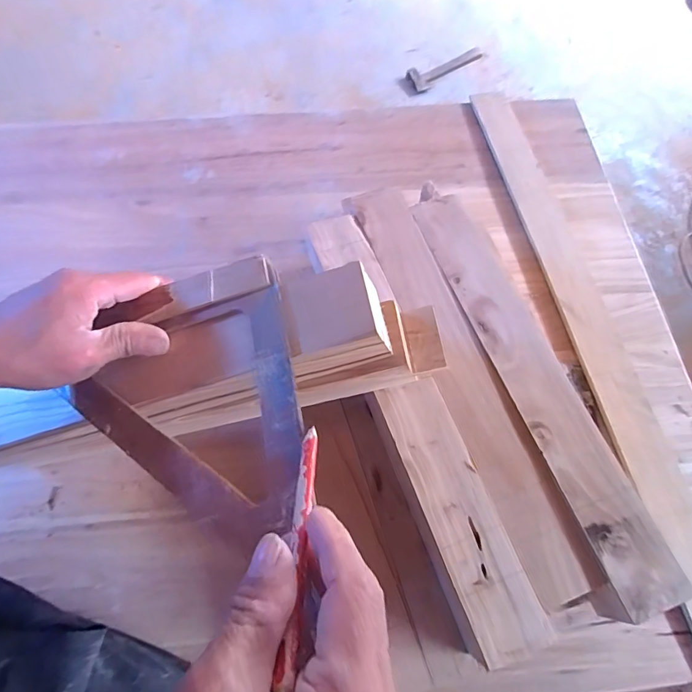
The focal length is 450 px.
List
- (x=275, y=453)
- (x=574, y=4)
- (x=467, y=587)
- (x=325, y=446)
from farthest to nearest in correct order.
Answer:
(x=574, y=4) > (x=325, y=446) > (x=467, y=587) > (x=275, y=453)

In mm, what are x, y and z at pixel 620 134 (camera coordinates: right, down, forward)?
(867, -669, 1418)

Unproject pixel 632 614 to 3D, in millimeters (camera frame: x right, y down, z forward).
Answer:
(218, 204, 334)

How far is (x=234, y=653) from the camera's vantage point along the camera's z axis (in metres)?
0.17

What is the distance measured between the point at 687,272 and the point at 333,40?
52.49 inches

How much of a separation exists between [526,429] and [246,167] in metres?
0.54

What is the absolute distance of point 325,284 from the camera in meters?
0.33

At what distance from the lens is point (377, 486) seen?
0.43 m

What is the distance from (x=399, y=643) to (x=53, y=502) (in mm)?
380

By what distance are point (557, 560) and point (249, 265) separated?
1.104ft

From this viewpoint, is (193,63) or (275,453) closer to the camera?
(275,453)

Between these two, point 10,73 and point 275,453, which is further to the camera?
point 10,73

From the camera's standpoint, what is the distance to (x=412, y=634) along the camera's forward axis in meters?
0.39

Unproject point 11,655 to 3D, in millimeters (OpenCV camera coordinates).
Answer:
(-234, 217, 317)

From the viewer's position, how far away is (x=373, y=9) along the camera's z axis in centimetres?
161.0

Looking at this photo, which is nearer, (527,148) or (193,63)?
(527,148)

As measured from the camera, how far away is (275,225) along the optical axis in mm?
634

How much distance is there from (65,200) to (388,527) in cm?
62.1

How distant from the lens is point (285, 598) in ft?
0.61

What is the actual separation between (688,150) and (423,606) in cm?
162.0

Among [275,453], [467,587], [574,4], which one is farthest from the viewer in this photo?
[574,4]

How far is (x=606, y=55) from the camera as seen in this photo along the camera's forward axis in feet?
5.12

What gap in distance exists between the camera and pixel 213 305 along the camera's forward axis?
34.1 centimetres
